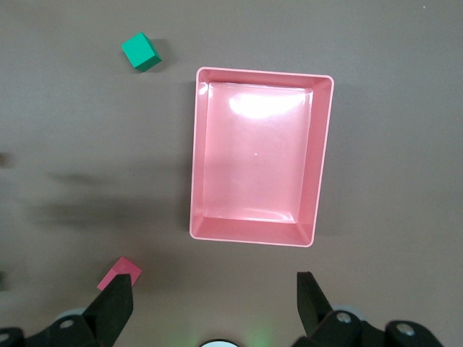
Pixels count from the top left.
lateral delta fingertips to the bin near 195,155 2.3 inches left.
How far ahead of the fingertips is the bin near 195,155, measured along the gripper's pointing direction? Around 15.2 inches.
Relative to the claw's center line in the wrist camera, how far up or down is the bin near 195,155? 2.0 inches up.
